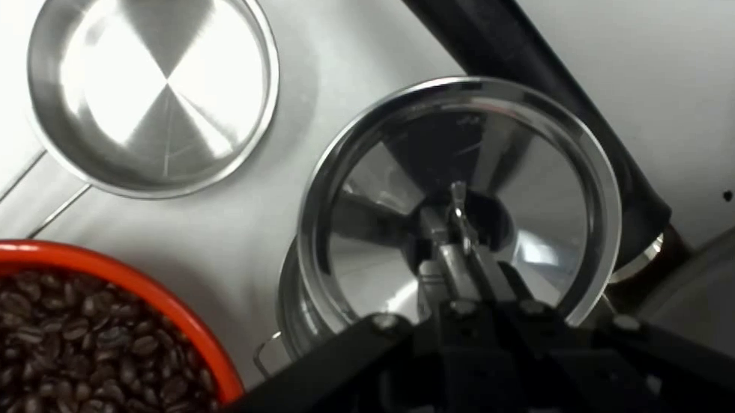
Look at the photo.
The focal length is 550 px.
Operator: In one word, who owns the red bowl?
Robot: Unknown
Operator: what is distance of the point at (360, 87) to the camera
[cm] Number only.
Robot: 24.5
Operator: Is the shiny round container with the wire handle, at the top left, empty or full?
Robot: It is empty.
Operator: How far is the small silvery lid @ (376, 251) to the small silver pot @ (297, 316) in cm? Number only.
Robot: 4.9
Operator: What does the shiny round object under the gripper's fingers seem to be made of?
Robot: It seems to be made of polished metal.
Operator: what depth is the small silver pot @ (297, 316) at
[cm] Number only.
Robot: 21.1
